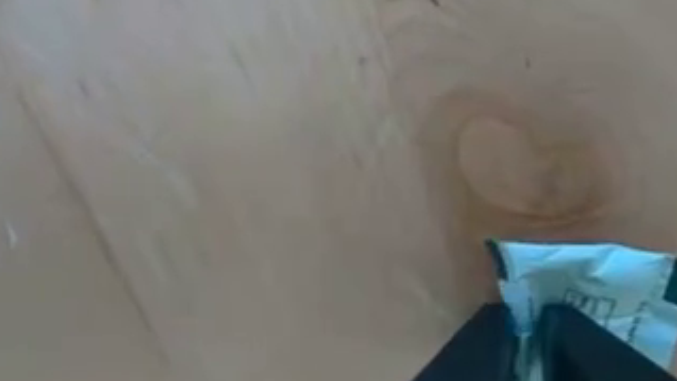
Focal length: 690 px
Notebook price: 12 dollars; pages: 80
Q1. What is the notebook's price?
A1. The notebook's price is 12 dollars.

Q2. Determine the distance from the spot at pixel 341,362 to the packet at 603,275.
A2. 3.9 cm

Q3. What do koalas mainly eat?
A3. Eucalyptus leaves

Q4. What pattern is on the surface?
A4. Wood grain with a knot

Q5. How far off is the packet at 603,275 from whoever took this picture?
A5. 8.8 cm

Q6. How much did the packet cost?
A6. Can't tell from the photo

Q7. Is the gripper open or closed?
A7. Closed on the packet

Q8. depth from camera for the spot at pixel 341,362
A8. 9.9 cm

